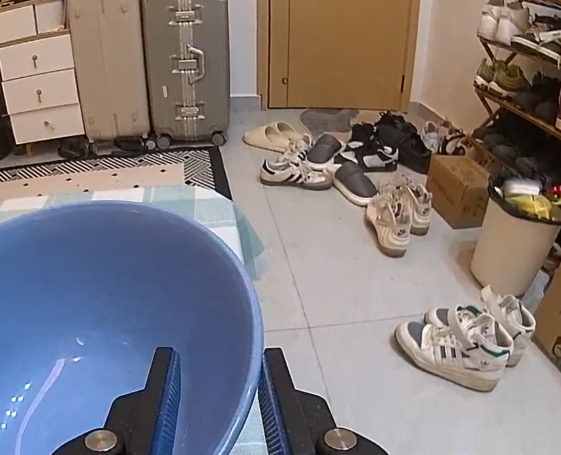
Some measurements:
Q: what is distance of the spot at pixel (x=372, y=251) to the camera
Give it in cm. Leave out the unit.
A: 140
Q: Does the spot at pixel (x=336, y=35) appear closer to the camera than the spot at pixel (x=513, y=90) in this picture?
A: Nope
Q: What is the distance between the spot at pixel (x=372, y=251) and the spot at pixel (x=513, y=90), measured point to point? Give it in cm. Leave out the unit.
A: 92
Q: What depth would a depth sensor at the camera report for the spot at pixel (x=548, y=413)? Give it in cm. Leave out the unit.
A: 87
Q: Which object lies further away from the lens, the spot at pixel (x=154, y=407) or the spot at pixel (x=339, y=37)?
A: spot at pixel (x=339, y=37)
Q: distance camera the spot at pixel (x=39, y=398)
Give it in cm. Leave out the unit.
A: 17
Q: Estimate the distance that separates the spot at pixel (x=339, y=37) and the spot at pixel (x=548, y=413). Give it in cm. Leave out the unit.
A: 229
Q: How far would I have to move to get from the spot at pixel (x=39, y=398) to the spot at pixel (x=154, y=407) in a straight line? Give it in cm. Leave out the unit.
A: 12
